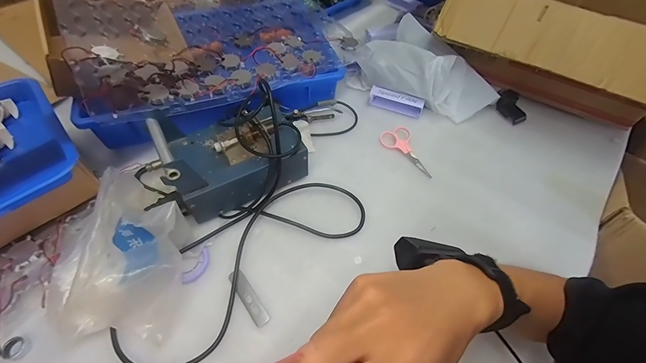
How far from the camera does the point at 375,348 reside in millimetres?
167

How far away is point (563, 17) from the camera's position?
476mm

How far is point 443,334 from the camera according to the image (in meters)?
0.183

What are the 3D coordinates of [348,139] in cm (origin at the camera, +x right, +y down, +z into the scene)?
(4.5, -7.5, 54.9)

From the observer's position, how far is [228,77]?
0.485m

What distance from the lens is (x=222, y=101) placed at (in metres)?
0.471

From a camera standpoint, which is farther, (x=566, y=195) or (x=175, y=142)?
(x=566, y=195)

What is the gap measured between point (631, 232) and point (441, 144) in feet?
0.934

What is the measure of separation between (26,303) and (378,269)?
433 millimetres

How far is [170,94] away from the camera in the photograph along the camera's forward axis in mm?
441

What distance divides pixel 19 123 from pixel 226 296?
1.247 ft

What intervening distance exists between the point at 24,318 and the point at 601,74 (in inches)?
32.43

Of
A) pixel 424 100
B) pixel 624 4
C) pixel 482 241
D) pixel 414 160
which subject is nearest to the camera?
pixel 482 241

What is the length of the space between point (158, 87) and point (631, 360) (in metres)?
0.604

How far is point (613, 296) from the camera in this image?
299 mm

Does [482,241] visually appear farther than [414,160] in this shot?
No

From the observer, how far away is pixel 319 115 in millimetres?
570

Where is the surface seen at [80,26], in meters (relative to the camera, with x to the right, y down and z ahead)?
(-0.369, -0.236, 0.473)

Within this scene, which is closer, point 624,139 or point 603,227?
point 603,227

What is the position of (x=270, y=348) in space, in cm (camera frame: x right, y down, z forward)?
(-6.1, 19.2, 35.8)

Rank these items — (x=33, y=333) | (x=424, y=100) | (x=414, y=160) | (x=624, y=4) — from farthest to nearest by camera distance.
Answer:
(x=624, y=4), (x=424, y=100), (x=414, y=160), (x=33, y=333)

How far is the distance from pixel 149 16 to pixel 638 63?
0.750 meters

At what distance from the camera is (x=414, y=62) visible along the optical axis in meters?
0.564
